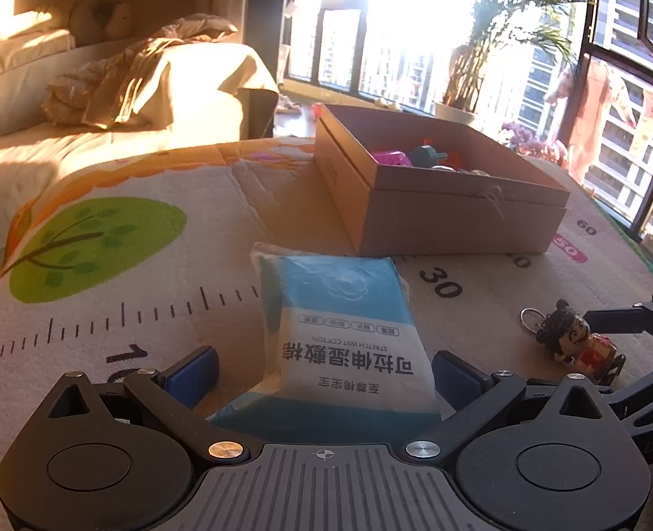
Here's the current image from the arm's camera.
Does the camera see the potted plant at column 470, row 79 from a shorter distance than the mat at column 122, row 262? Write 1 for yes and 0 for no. 0
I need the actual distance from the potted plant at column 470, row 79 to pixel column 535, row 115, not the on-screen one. 53.4 centimeters
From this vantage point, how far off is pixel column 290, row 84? 355.7 centimeters
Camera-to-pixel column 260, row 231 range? 25.0 centimeters
